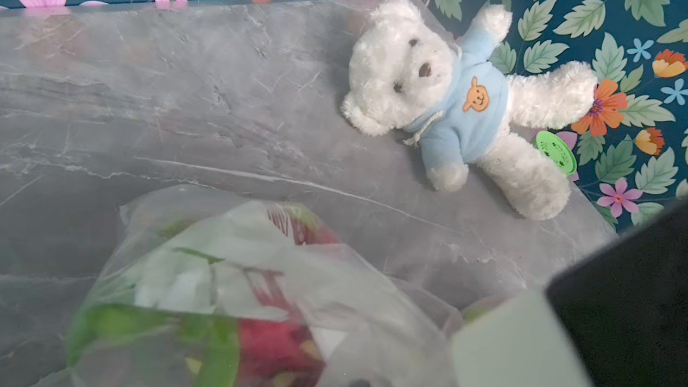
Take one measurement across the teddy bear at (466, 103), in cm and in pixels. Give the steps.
True span: about 22.2 cm
Edge pixels: (440, 190), (497, 4)
Apparent span = sqrt((497 - 440)^2 + (190 - 4)^2) = 195 px
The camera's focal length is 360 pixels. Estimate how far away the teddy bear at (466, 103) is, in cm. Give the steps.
Depth = focal length * true span / apparent span = 360 * 22.2 / 195 = 41.0 cm
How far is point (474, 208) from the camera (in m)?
0.457
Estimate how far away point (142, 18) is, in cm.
39.8
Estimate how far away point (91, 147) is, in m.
0.306
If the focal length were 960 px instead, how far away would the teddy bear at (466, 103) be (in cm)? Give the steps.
Depth = focal length * true span / apparent span = 960 * 22.2 / 195 = 109.3 cm
